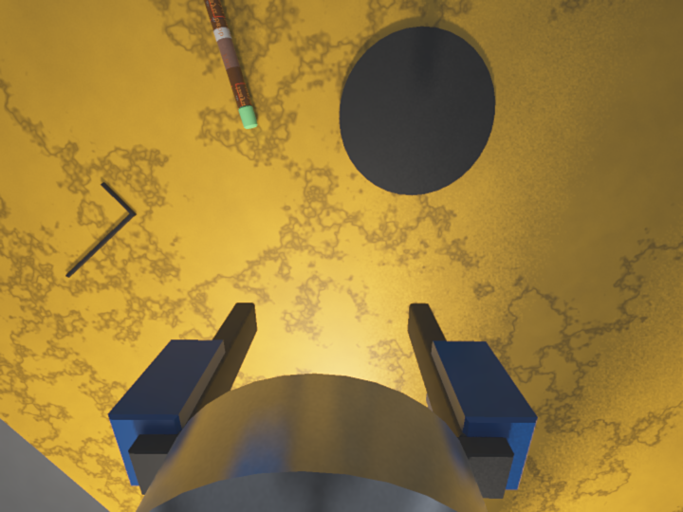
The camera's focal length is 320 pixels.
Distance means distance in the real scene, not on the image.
- straight-line distance the spot at (x=636, y=252) to the spot at (x=474, y=173): 14.1 cm
- the spot at (x=640, y=241) observed depth: 23.9 cm
- nearest to cam (the hex key at (x=109, y=234)|the pen at (x=230, y=63)): the pen
- camera range to the coaster at (x=416, y=110): 21.0 cm
- lens-to-spot at (x=474, y=173) distance: 22.6 cm
